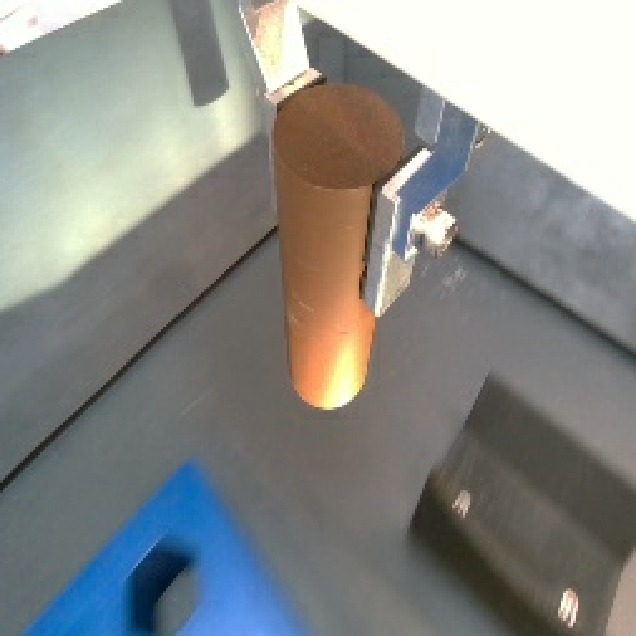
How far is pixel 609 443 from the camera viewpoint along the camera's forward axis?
314mm

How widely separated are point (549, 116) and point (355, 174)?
2.20 inches

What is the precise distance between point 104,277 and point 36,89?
118 mm

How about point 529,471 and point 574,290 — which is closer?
point 529,471

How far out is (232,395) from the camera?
13.45 inches

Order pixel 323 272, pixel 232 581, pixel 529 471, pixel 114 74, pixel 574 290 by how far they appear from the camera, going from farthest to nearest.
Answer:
pixel 574 290 > pixel 114 74 > pixel 529 471 > pixel 232 581 > pixel 323 272

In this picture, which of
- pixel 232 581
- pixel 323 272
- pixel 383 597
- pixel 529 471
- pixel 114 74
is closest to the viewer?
pixel 323 272

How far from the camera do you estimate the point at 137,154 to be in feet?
1.146

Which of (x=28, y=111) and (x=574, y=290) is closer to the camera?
(x=28, y=111)

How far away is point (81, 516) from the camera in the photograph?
292 millimetres

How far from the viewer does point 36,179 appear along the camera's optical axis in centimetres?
30.6

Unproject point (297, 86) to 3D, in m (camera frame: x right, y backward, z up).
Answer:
(-0.007, -0.133, 0.059)

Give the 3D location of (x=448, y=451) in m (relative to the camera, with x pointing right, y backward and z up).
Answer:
(0.104, -0.313, -0.079)

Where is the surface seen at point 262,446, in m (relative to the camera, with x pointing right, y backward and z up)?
(-0.045, -0.318, -0.078)

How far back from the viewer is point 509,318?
37.8cm

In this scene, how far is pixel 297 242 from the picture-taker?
0.126 m

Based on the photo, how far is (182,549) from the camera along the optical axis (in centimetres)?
23.3

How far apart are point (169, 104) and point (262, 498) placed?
0.909ft

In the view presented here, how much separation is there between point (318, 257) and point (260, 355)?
245 mm

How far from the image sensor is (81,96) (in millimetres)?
318

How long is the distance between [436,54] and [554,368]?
33.8cm

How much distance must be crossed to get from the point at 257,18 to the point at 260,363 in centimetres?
26.2

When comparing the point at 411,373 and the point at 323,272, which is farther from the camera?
the point at 411,373
